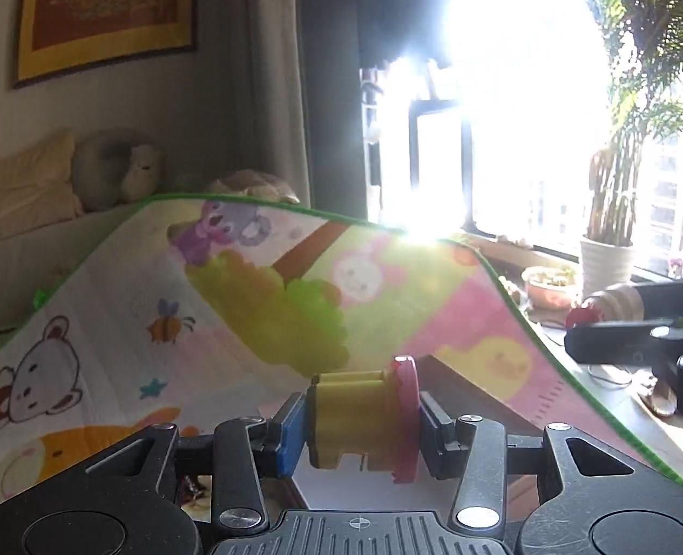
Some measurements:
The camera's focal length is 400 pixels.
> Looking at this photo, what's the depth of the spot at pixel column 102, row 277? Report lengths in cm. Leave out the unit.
62
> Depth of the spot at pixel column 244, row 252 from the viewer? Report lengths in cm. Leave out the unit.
60
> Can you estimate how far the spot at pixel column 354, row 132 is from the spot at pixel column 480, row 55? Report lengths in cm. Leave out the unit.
141
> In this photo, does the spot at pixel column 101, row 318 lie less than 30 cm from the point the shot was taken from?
no
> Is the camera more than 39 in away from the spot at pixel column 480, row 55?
yes
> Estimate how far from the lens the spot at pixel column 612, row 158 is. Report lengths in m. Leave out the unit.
1.46
